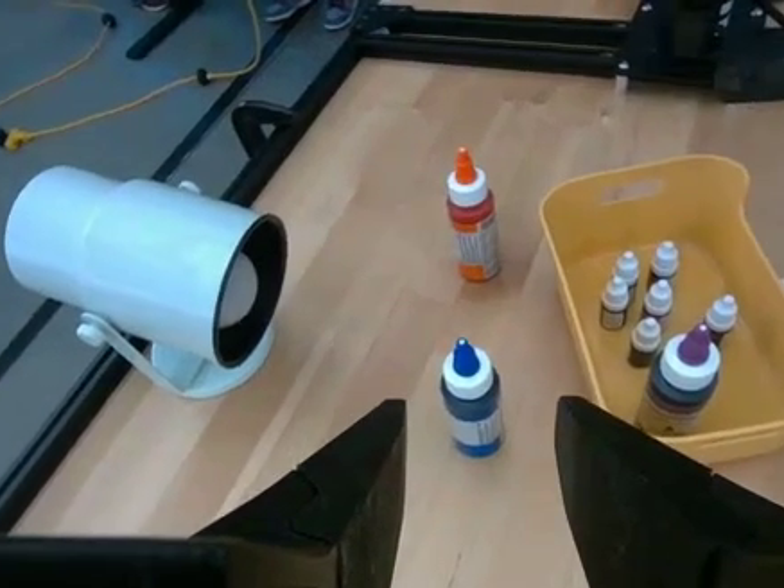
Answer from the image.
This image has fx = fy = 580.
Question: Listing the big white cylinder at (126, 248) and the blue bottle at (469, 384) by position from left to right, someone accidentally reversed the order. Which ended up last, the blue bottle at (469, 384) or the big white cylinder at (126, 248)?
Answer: the big white cylinder

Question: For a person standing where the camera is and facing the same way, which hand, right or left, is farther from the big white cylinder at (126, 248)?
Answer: right

